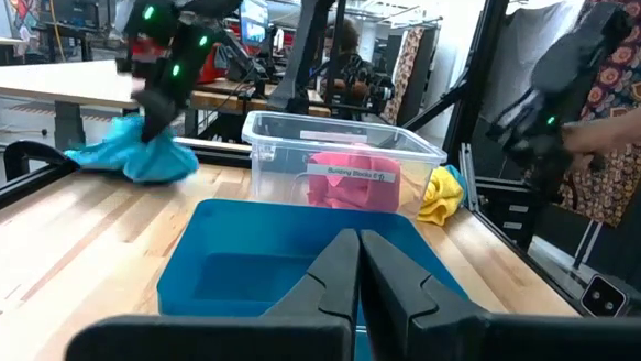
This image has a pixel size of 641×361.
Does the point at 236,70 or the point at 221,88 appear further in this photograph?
the point at 236,70

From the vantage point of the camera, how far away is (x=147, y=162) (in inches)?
23.08

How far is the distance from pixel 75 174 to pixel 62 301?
34.7cm

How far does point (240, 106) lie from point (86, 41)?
3.58 meters

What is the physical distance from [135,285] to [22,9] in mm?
5106

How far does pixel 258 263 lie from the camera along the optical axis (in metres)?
0.43

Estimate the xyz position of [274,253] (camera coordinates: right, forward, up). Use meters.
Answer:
(-0.058, 0.451, -0.093)

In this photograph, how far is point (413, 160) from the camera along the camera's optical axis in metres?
0.43

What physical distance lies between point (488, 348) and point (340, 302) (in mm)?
30

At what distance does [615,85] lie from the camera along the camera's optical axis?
185.9cm

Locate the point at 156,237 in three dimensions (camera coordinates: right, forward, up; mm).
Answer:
(-210, 460, -73)

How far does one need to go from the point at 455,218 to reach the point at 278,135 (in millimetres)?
357

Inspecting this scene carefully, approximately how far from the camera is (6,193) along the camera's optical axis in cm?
49.0

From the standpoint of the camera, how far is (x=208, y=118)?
83.31 inches

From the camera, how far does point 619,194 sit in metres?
1.92

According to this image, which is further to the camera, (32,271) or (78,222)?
(78,222)

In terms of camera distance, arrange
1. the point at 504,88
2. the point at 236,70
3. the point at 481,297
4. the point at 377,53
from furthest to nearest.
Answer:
the point at 377,53 → the point at 504,88 → the point at 236,70 → the point at 481,297

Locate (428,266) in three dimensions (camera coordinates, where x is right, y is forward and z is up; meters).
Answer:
(0.109, 0.356, -0.087)

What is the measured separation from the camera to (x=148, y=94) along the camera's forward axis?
515 mm

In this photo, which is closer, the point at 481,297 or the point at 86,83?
the point at 481,297

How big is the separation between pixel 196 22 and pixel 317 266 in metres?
0.55

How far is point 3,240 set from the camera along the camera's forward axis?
0.41m

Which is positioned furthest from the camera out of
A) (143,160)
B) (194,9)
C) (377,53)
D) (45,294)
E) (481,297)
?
(377,53)
